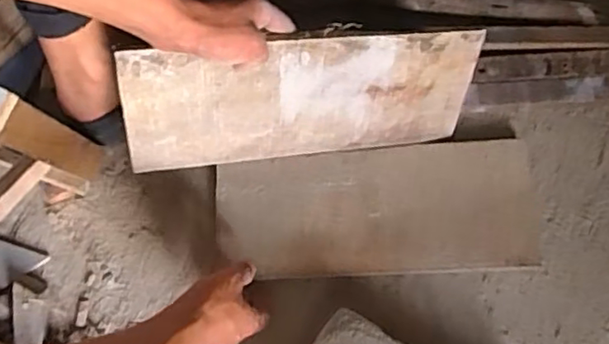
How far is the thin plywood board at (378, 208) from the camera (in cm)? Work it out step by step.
Edge pixels: (216, 219), (536, 200)
Actual size ≈ 35.9 cm
Size in the image = √((536 − 216)² + (219 − 200)²) = 321 px
Focal length ≈ 610 px
Distance = focal length × actual size ÷ size in the image = 610 × 35.9 ÷ 321 = 68.2 cm
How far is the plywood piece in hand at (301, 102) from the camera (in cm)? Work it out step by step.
Edge pixels: (122, 109), (472, 79)
Actual size ≈ 35.5 cm
Size in the image = √((472 − 122)² + (109 − 79)²) = 351 px
Distance = focal length × actual size ÷ size in the image = 610 × 35.5 ÷ 351 = 61.7 cm
